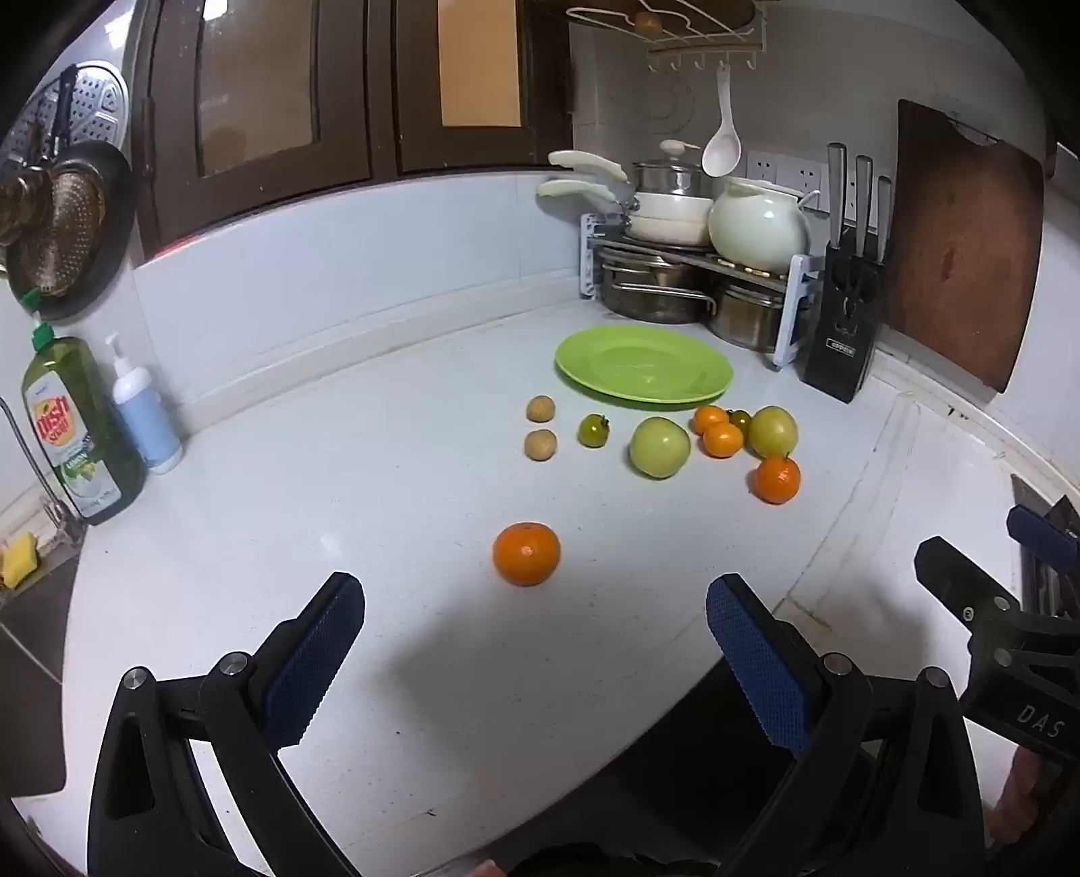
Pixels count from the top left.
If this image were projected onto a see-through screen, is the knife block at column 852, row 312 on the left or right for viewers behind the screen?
Left.
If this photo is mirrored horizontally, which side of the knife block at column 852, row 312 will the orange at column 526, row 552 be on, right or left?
Right.
